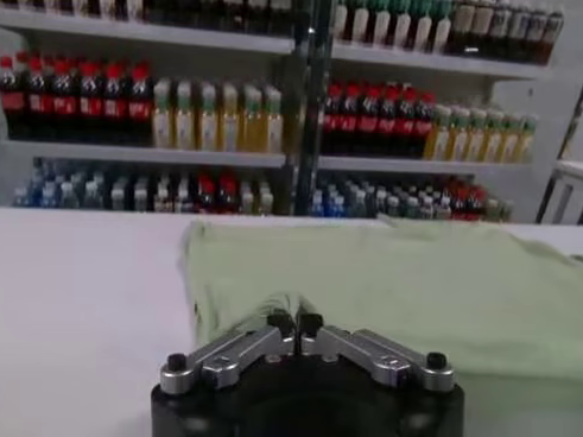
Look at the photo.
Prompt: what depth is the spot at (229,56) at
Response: 1461 mm

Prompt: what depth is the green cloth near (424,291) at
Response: 479 mm

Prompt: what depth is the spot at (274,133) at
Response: 1309 mm

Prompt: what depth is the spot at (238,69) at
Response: 1490 mm

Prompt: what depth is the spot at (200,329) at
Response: 361 mm

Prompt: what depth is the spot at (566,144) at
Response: 1444 mm

